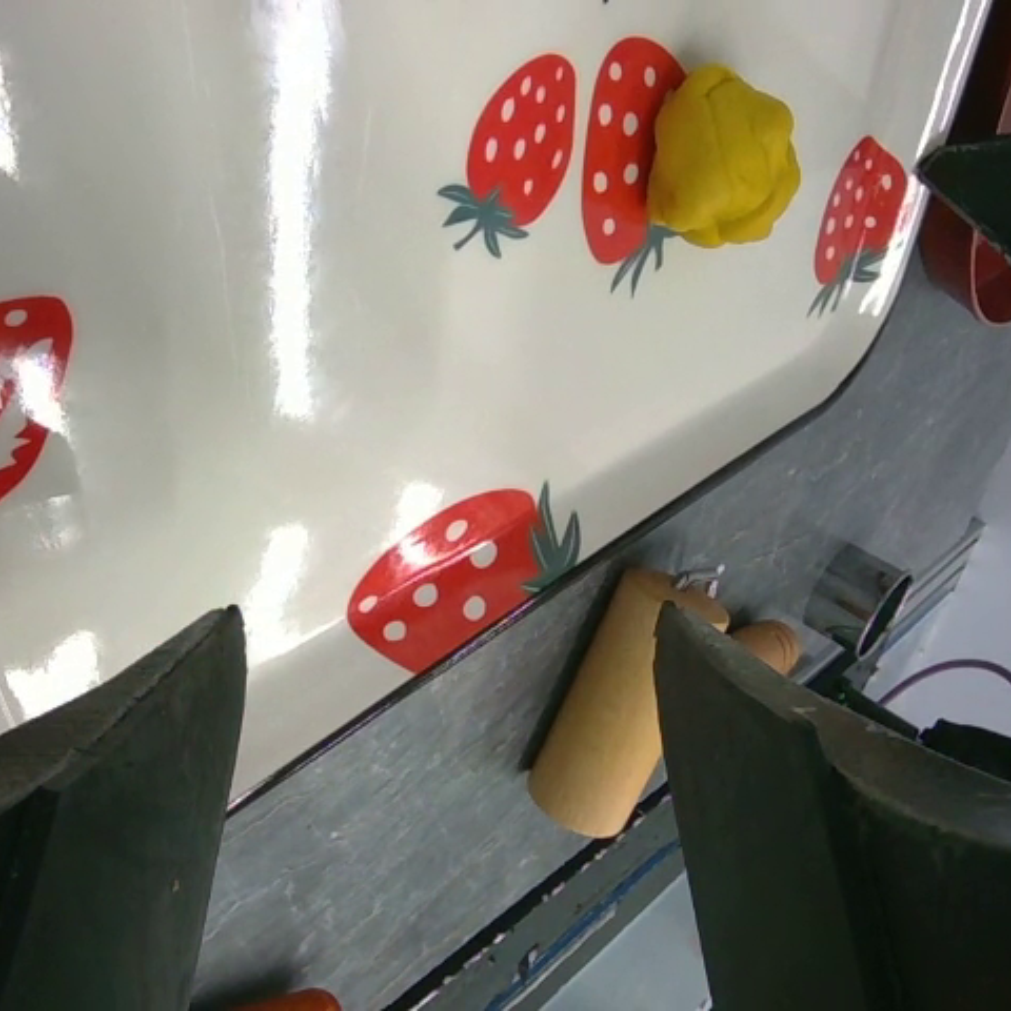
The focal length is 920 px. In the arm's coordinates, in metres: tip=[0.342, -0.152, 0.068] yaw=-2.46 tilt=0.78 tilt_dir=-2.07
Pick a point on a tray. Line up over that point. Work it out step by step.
Tray: at (167, 422)
Where the gripper would land: (257, 479)
Offset right in the image ≈ -0.015 m
Offset up in the image ≈ 0.019 m
Image right, in the arm's axes = (cos(yaw), sin(yaw)) = (cos(-2.46), sin(-2.46)) = (-0.777, -0.630)
Image up, in the arm's axes = (-sin(yaw), cos(yaw)) = (0.630, -0.777)
Move = offset right × image right + offset up × image up = -0.015 × (-0.777, -0.630) + 0.019 × (0.630, -0.777) = (0.024, -0.005) m
New position = tip + move = (0.342, -0.152) + (0.024, -0.005) = (0.366, -0.157) m
Distance to move = √(0.024² + (-0.005)²) = 0.025 m
Lined up before the move (within 0.02 m)? 0.025 ≥ 0.02, so no
